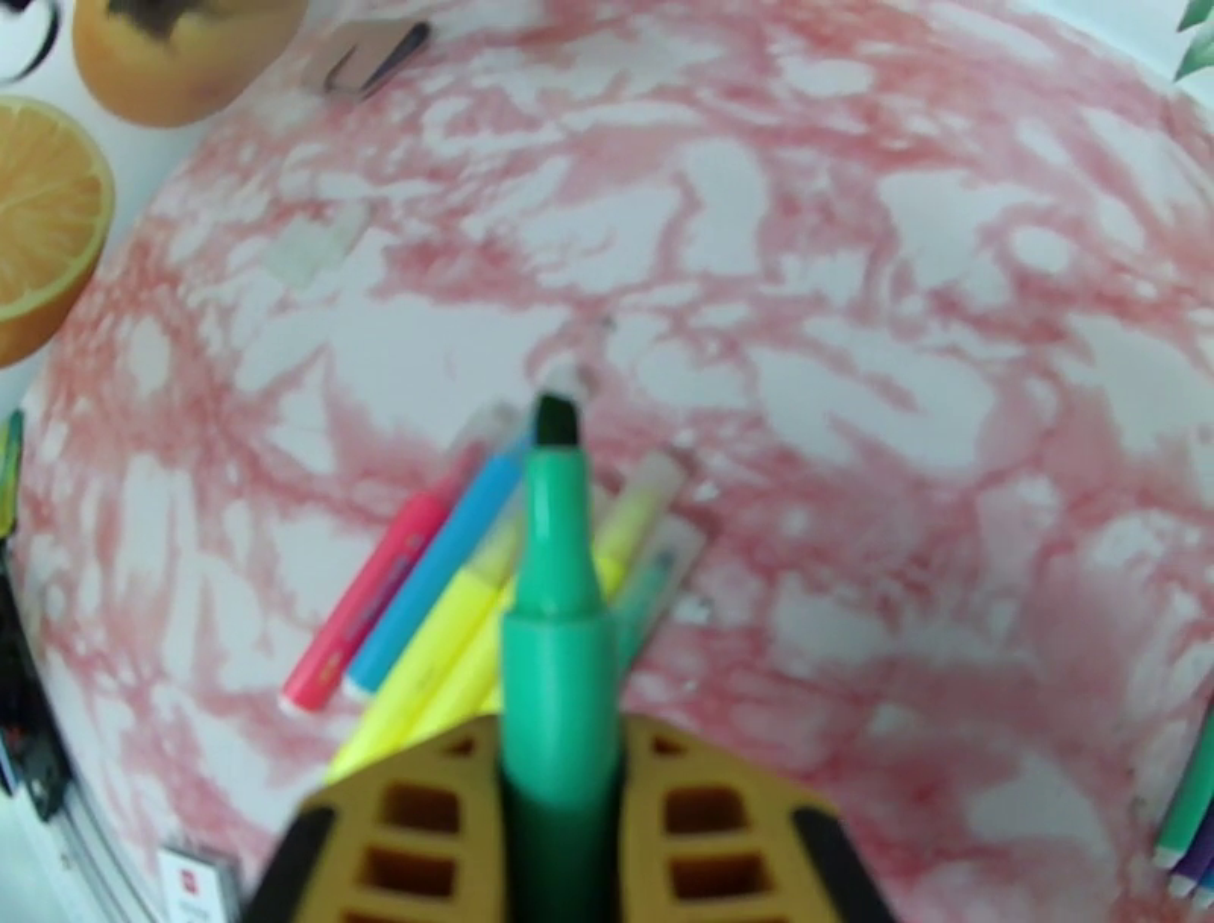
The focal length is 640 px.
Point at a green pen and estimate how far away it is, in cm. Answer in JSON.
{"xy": [562, 738], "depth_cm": 6.7}
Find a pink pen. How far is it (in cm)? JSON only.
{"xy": [313, 680], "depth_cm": 19.7}
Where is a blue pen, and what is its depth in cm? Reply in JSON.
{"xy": [500, 475], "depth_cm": 20.7}
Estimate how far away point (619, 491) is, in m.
0.204
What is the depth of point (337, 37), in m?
0.397
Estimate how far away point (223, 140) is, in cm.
42.4
